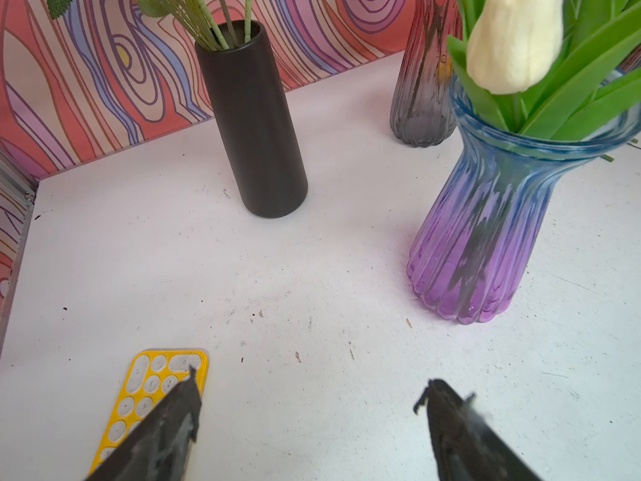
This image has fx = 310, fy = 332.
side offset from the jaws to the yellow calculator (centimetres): 15.8 to the left
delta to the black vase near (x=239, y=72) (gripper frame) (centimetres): 6.5 to the left, 7.4 up and 26.3 forward
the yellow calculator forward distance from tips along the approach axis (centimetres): 16.7
